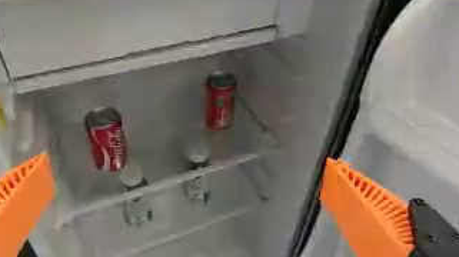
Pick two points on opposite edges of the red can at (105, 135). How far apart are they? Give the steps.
Physical size ≈ 10.8 cm
Edges: (100, 109), (112, 171)
Size in pixels = √((112 − 100)² + (171 − 109)²) = 63 px
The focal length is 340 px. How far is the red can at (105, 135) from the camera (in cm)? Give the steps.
Depth = focal length × physical size ÷ size in pixels = 340 × 10.8 ÷ 63 = 58.3 cm
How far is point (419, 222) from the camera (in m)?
0.121
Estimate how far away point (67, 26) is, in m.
0.350
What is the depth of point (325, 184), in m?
0.182
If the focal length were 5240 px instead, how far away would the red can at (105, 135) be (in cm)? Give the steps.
Depth = focal length × physical size ÷ size in pixels = 5240 × 10.8 ÷ 63 = 898.3 cm
